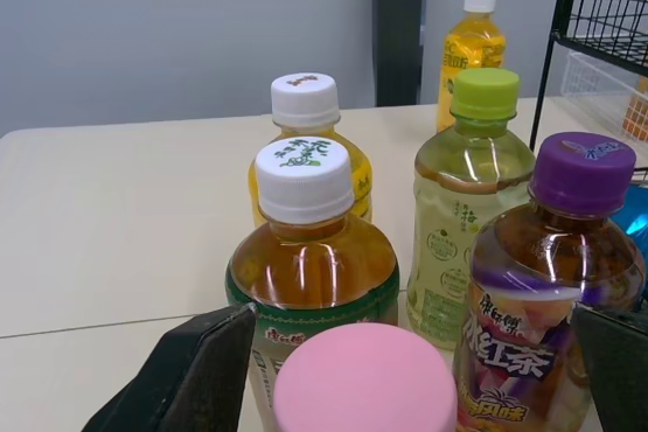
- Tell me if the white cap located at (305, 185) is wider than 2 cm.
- yes
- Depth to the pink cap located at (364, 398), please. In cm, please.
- From the lens, the pink cap located at (364, 398) is about 7.5 cm away.
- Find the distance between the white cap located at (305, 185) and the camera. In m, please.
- Relative to the camera, the white cap located at (305, 185) sits at a depth of 0.144 m.
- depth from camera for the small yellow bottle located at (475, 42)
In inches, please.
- The small yellow bottle located at (475, 42) has a depth from the camera of 17.7 in.
